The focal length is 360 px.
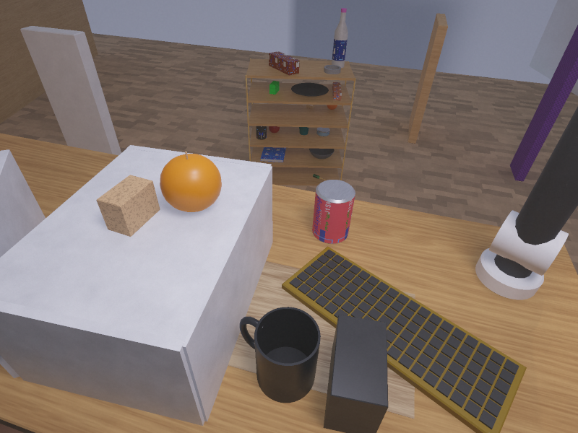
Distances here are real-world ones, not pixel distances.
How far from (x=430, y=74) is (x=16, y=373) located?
2818mm

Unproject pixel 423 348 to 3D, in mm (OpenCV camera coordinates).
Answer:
(198, 195, 531)

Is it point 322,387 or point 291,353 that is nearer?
point 322,387

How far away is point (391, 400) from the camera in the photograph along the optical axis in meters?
0.486

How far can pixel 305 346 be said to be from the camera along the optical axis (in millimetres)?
517

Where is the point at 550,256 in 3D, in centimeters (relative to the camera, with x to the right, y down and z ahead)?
(40.1, 6.1, 55.3)

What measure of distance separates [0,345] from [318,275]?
0.447 metres

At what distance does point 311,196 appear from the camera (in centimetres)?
84.0

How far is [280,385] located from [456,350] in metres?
0.269

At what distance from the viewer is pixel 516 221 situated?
580mm

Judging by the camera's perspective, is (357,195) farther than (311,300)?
Yes

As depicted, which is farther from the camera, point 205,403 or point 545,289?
point 545,289

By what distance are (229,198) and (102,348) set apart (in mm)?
250

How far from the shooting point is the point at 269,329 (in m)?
0.496

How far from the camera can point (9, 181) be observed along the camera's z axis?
0.597 m

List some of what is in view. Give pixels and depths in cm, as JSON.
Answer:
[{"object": "can", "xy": [332, 211], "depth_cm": 66.1}, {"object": "box", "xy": [128, 205], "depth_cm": 44.5}, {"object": "block", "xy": [357, 377], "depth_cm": 41.5}, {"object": "keyboard", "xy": [415, 340], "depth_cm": 53.7}]

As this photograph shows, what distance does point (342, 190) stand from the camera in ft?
2.208

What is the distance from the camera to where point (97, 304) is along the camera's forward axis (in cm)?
38.3
